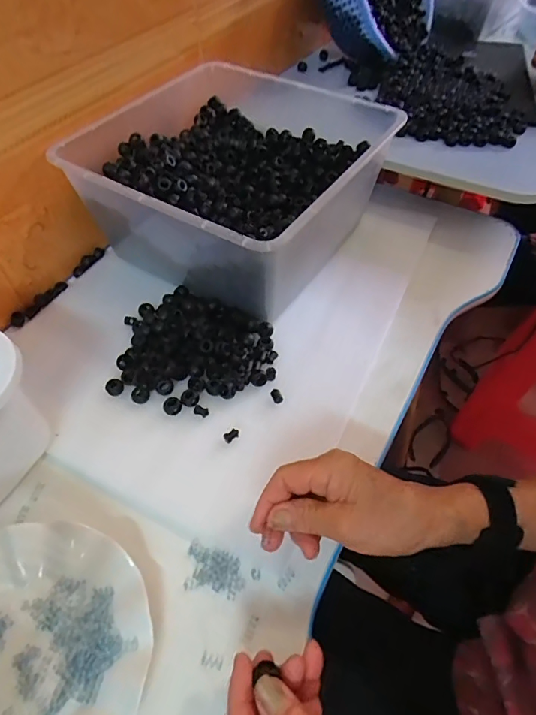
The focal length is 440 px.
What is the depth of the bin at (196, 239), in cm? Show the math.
Edges: (51, 146), (330, 259)
Physical span ≈ 37.4 cm
Apparent span = √((330 - 51)² + (259 - 146)²) = 301 px
Depth = focal length · physical span / apparent span = 440 · 37.4 / 301 = 54.7 cm
